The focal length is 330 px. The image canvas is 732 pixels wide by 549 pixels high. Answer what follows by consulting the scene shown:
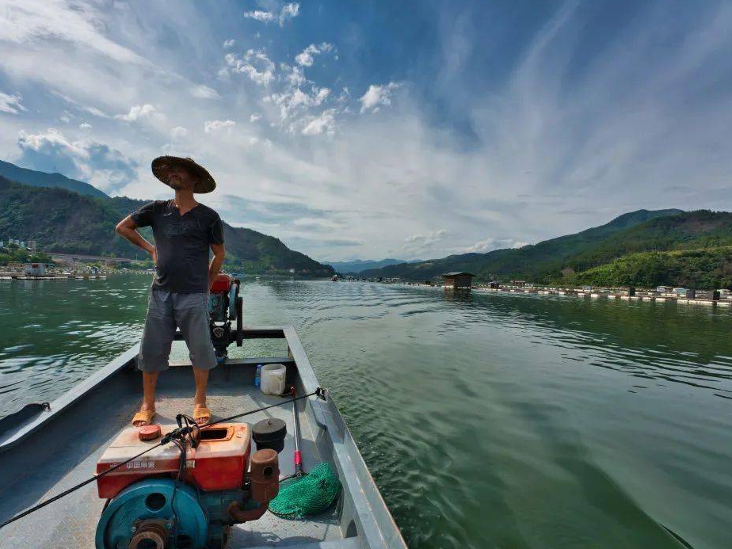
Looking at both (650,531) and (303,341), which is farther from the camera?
(303,341)

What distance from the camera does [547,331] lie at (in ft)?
59.5

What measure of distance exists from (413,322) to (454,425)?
46.3 ft

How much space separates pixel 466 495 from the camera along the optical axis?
398 cm

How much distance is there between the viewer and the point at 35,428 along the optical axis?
8.13 feet

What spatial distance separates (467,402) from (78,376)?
9.33 m

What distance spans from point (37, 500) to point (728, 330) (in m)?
32.2

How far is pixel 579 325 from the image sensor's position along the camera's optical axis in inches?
849

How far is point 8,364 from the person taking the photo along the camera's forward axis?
8.59m

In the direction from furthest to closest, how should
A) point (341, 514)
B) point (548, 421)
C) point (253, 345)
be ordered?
point (253, 345) → point (548, 421) → point (341, 514)

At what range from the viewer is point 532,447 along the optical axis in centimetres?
518

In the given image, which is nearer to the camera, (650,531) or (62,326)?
(650,531)

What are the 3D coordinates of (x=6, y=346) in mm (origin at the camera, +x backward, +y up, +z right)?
(-10457, -2405, -11918)

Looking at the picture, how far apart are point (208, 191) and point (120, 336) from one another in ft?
43.1

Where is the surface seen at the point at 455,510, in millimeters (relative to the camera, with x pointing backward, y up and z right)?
(-3724, -2618, 984)

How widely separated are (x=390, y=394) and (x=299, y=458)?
459 cm

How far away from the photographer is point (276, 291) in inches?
1760

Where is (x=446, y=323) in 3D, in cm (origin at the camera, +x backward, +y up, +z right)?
(-1959, -288, 460)

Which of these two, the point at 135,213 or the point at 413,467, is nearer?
the point at 135,213

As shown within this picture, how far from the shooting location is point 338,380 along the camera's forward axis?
26.8ft

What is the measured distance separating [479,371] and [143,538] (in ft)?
29.1

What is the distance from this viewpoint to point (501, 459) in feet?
15.7

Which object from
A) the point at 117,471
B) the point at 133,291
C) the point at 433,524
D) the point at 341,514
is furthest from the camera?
the point at 133,291
